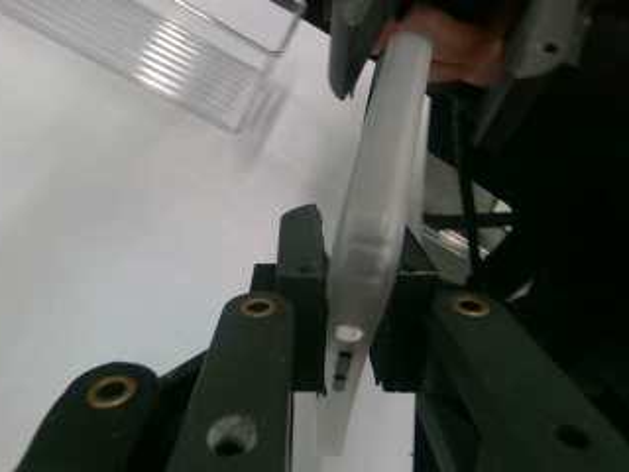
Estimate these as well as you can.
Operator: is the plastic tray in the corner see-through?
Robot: yes, it's clear
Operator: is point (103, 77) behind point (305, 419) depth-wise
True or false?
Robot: True
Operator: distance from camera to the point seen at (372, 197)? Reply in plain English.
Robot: The point seen at (372, 197) appears at a camera distance of 7.8 cm.
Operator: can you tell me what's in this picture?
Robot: a black gripper is holding a thin, frosted whitish object over a white surface, with a clear ridged plastic tray nearby and part of a hand at the top.
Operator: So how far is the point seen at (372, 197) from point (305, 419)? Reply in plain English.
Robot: The distance from the point seen at (372, 197) to point (305, 419) is 18.1 cm.
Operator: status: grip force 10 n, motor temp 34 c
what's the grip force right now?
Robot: the grip force is 10 n.
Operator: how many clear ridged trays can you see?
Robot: there's one clear ridged tray.
